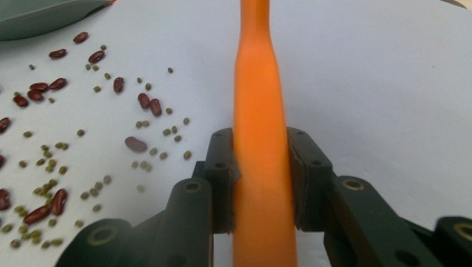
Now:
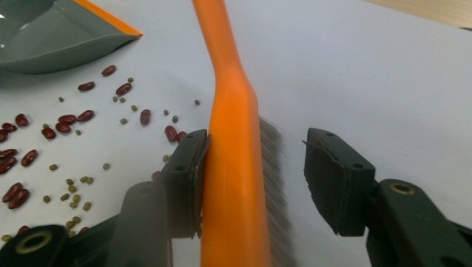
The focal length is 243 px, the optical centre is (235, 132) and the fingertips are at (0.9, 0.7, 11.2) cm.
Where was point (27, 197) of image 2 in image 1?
[3, 163]
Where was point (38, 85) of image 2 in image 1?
[7, 52]
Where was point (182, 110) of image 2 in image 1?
[155, 78]
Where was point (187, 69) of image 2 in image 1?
[161, 37]
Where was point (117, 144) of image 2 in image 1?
[91, 111]
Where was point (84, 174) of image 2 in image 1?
[58, 140]
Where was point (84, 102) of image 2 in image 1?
[55, 70]
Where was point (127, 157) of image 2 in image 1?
[101, 124]
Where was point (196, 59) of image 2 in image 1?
[170, 26]
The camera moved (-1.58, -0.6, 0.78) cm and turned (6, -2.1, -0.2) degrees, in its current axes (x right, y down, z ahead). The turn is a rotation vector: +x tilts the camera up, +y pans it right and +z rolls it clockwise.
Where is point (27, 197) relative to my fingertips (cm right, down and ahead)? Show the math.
Same point in image 1: (3, 163)
Lens distortion: small
Without the rotation = (3, 163) rotated by (-6, 2.1, 0.2) degrees = (15, 187)
Disparity in x = 15 - 27 = -12 px
Pixels from centre = 15 - 235 = -220 px
Depth = (focal length · move right - pixels from centre · move ahead) / disparity = (243 · (-1.58) - (-220) · 0.78) / (-12) = (-383.94 - (-171.6)) / (-12) = -212.34 / (-12) = 17.7 cm
Right of the camera ≈ -15.4 cm
Down from the camera ≈ 4.8 cm
Offset = (right, down, depth) - fingertips = (-15.4, 4.8, 17.7) - (0.9, 0.7, 11.2) = (-16.3, 4.1, 6.5) cm
Between the fingers? no
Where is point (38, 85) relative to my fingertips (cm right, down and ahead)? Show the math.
Same point in image 1: (7, 52)
Lens distortion: small
Without the rotation = (7, 52) rotated by (-6, 2.1, 0.2) degrees = (29, 81)
Disparity in x = 29 - 38 = -9 px, too small to triangulate
Estimated depth ≈ 24.9 cm
Right of the camera ≈ -20.5 cm
Down from the camera ≈ -5.0 cm
Offset = (right, down, depth) - fingertips = (-20.5, -5.0, 24.9) - (0.9, 0.7, 11.2) = (-21.4, -5.7, 13.7) cm
Between the fingers? no
